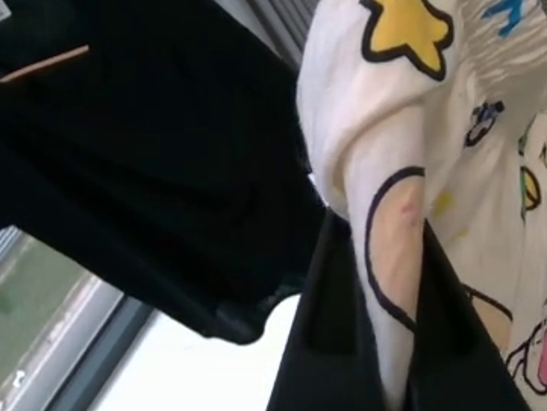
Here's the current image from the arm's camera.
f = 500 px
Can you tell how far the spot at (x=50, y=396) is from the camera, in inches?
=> The range from the camera to the spot at (x=50, y=396) is 62.5 inches.
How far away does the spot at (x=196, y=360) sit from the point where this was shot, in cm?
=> The range from the camera to the spot at (x=196, y=360) is 150.7 centimeters.
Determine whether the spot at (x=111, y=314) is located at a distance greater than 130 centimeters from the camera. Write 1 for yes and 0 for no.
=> 1
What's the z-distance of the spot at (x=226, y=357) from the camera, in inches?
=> The spot at (x=226, y=357) lies at roughly 56.5 inches from the camera.
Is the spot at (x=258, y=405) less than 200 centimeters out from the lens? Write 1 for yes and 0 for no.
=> 1
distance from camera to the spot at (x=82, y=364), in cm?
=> The spot at (x=82, y=364) appears at a camera distance of 164.6 centimeters.
